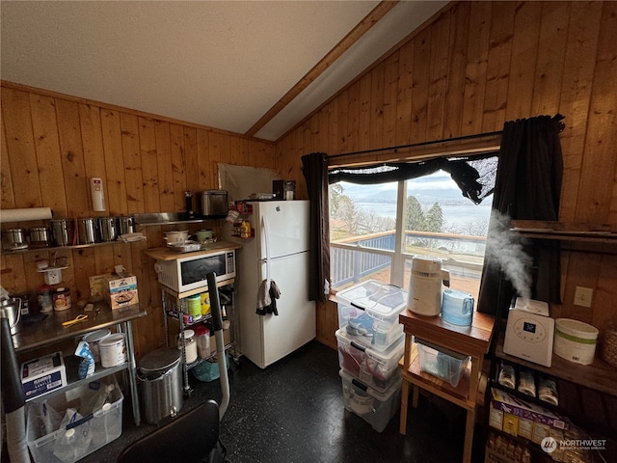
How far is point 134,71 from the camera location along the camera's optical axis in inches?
64.8

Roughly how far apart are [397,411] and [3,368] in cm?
224

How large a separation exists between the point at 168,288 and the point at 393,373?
1.86m

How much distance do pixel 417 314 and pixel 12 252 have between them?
2.49 meters

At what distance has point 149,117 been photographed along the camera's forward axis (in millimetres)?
2078

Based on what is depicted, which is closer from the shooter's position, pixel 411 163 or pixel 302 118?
pixel 411 163

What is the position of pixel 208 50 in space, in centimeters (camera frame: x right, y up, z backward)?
(-64, 116, -162)

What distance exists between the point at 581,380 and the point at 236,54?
8.59 feet

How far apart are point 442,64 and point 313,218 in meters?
1.59

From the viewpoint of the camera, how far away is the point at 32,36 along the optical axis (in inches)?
51.1

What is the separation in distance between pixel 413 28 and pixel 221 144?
190 centimetres

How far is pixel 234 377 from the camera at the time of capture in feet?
7.47

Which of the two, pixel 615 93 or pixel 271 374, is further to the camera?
pixel 271 374

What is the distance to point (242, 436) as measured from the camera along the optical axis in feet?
5.65

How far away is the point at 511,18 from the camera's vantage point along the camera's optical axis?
1.56 meters

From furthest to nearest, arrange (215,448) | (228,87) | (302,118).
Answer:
1. (302,118)
2. (228,87)
3. (215,448)

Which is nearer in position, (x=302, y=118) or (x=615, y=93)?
(x=615, y=93)

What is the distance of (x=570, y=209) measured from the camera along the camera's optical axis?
1.46m

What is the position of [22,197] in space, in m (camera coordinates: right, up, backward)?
(-1.81, 0.22, -1.60)

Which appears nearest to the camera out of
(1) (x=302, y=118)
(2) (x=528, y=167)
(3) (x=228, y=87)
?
(2) (x=528, y=167)

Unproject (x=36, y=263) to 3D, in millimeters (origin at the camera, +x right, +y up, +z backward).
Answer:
(-1796, -213, -1668)

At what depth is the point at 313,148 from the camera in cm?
265

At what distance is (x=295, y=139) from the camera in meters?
2.83
